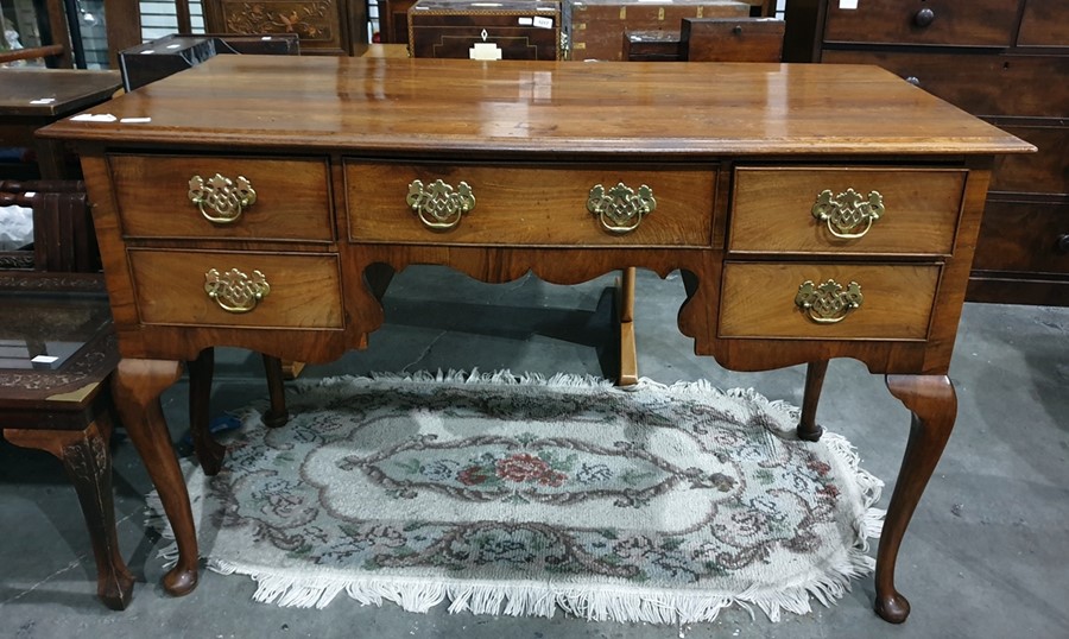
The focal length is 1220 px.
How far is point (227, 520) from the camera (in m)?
2.221
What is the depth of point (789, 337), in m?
1.840
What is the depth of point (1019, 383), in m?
2.766
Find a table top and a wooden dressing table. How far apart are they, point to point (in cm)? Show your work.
Table top: pixel (535, 106), depth ≈ 190.0 cm
Wooden dressing table: pixel (542, 198), depth ≈ 175.9 cm
Gap across the image ≈ 15.8 cm
Depth gap = 190.0 − 175.9 = 14.1 cm
Total distance = √(gap across the image² + depth gap²) = √(15.8² + 14.1²) = 21.2 cm
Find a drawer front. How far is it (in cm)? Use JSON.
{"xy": [531, 204], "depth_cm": 176.2}
